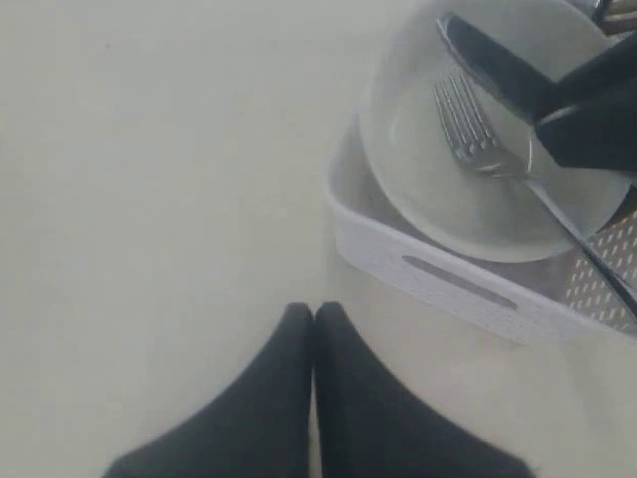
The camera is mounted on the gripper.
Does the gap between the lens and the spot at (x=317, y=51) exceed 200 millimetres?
Yes

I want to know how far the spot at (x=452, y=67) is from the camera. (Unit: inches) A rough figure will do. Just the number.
11

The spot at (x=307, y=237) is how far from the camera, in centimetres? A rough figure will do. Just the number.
30

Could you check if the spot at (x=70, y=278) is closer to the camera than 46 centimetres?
Yes

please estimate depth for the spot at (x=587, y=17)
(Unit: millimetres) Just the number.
240

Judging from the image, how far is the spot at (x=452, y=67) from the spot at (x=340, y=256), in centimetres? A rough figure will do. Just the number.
12

